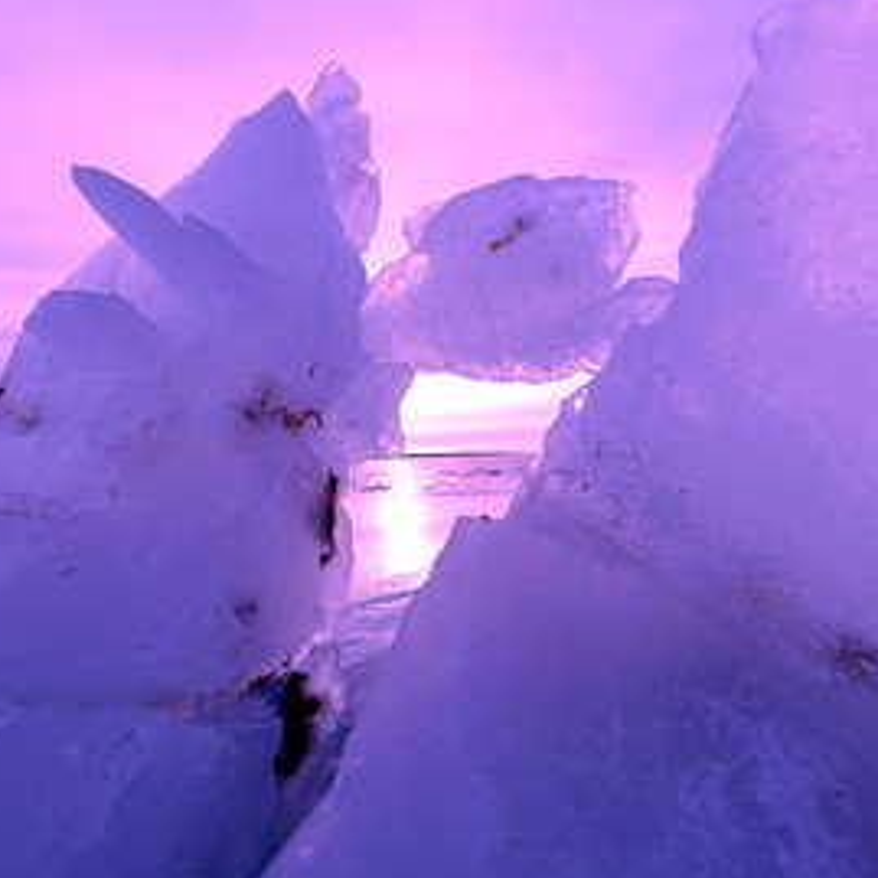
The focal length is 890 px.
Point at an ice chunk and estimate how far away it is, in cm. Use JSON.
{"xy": [514, 282], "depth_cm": 125.5}
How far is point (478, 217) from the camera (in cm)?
125.6
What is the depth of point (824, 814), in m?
0.796
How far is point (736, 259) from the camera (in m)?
0.938
